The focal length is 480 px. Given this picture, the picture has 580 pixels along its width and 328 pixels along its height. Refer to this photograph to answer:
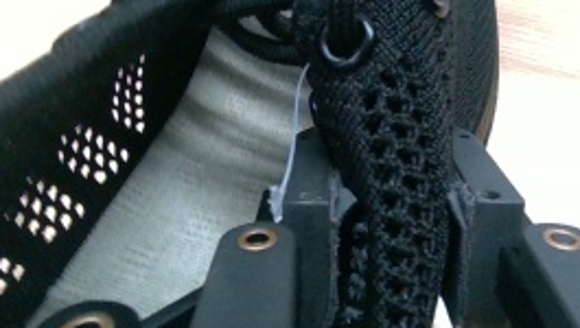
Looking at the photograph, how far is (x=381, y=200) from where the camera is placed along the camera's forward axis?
0.080m

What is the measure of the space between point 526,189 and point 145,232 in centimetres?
12.3

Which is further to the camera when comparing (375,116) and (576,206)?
(576,206)

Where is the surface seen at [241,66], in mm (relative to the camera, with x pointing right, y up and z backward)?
(-17, 36, -177)

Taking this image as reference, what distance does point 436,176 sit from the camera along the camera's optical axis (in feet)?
0.263

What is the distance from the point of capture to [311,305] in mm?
80

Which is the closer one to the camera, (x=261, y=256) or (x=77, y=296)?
(x=261, y=256)

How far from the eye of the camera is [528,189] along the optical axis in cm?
14.1

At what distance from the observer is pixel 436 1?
0.079 metres

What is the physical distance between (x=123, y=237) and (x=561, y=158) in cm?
14.4

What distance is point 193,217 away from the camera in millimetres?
161

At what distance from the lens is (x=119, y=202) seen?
169 mm

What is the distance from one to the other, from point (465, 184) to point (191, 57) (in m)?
0.125

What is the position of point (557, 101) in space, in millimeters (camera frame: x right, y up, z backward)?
(91, 21, -153)

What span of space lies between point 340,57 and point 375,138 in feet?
0.051

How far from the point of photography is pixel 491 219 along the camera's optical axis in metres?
0.074

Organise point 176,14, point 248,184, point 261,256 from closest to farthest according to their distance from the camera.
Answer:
point 261,256, point 176,14, point 248,184

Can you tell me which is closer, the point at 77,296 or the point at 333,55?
the point at 333,55

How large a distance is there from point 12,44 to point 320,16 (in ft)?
0.651

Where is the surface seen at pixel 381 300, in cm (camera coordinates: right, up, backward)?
(1.5, -2.2, -7.8)

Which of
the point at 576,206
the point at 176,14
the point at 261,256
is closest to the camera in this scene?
the point at 261,256

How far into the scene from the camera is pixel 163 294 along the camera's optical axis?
15.1 cm
